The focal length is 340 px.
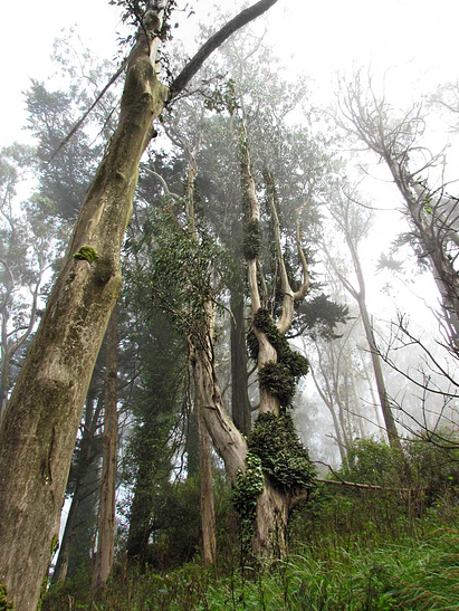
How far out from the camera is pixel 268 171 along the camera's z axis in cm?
967

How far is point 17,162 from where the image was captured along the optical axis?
14.2 m

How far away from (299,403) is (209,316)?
71.9 ft

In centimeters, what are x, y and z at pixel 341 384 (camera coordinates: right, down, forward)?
(713, 510, 2170)

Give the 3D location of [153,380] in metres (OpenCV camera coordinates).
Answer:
(-2.37, 2.34, 10.39)

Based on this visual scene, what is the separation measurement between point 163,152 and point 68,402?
40.6 feet

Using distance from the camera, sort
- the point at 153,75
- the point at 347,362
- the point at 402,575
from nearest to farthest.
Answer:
1. the point at 402,575
2. the point at 153,75
3. the point at 347,362

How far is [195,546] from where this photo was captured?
7.37 metres

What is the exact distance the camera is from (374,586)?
212 cm

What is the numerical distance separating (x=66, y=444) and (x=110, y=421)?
7900 mm

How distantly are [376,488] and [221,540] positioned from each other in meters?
3.69

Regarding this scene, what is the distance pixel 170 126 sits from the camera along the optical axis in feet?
40.1

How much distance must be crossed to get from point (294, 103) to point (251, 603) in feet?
47.3

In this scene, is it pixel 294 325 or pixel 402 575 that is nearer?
pixel 402 575

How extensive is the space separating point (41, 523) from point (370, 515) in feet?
16.0

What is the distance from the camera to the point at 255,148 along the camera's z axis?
10.6 meters

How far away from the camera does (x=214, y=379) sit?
238 inches

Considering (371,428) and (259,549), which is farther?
(371,428)

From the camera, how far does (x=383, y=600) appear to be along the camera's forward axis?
1985 mm

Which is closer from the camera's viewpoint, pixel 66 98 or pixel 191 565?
pixel 191 565

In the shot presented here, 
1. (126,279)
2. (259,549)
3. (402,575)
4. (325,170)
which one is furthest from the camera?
(325,170)

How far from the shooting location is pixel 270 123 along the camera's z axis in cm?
1085

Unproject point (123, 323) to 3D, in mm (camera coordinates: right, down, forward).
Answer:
(-4054, 693, 12764)
